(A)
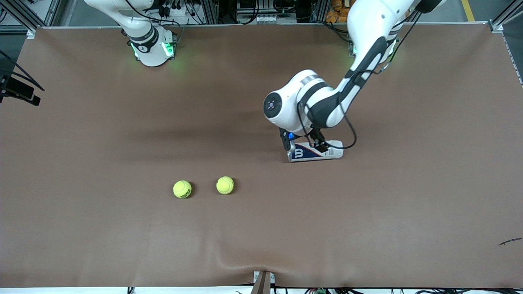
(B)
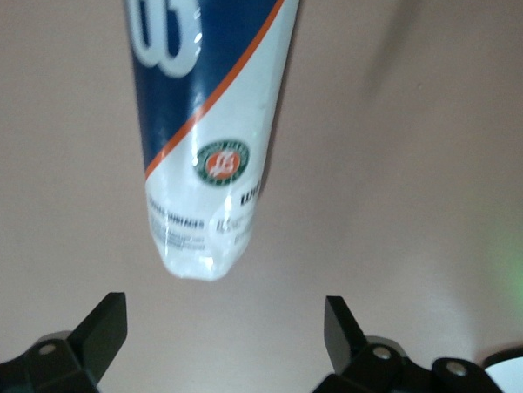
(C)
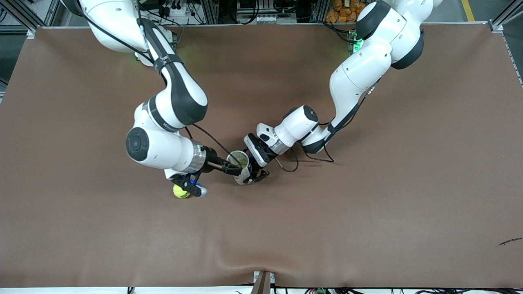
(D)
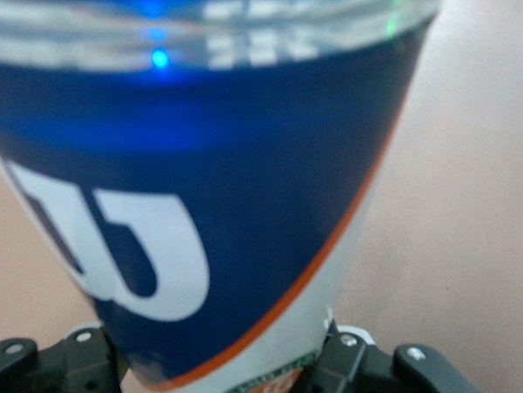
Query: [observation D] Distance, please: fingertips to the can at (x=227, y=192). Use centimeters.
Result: 12.4 cm
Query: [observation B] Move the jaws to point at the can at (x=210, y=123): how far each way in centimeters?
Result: Left: 0.5 cm, up: 9.1 cm
